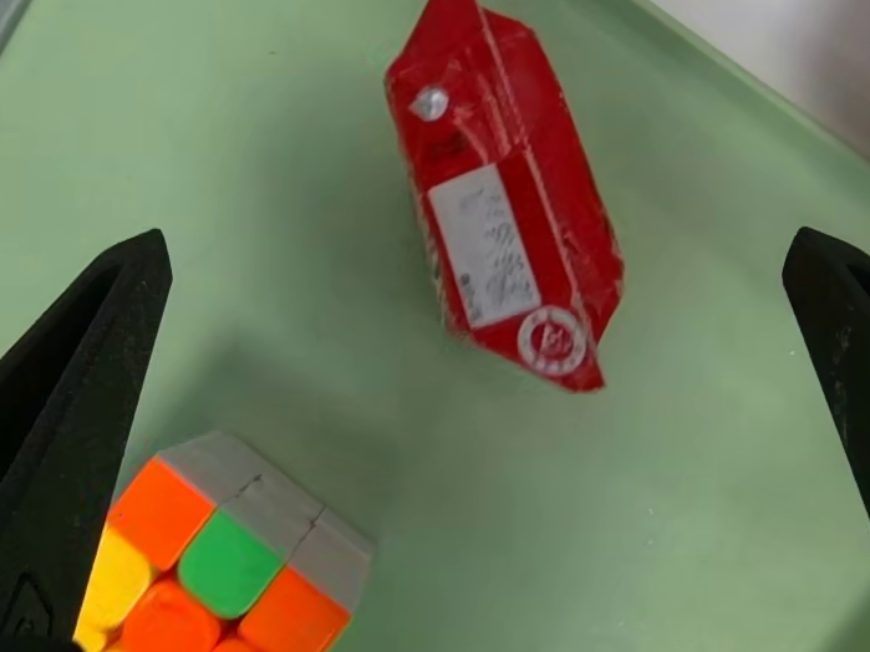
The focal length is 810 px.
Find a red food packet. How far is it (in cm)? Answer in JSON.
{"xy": [523, 245], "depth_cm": 13.7}
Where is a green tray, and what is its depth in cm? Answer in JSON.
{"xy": [627, 572], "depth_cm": 21.8}
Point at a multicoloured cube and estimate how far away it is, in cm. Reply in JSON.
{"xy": [229, 563], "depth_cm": 16.9}
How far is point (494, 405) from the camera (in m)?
0.224
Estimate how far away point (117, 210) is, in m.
0.236
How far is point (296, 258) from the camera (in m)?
0.232
